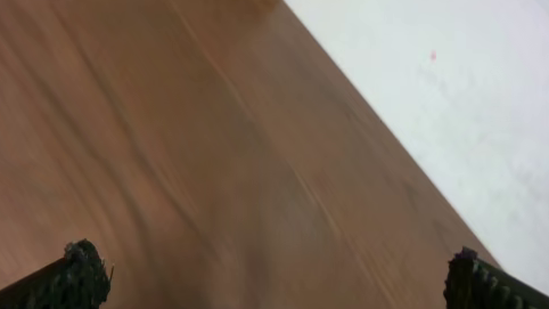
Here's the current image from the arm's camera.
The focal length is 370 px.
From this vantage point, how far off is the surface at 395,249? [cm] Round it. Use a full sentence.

The depth at the surface at 395,249 is 58 cm.

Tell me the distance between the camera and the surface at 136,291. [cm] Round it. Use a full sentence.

The distance from the camera to the surface at 136,291 comes out to 34 cm.

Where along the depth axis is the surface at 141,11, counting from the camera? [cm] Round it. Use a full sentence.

The range from the camera to the surface at 141,11 is 56 cm.

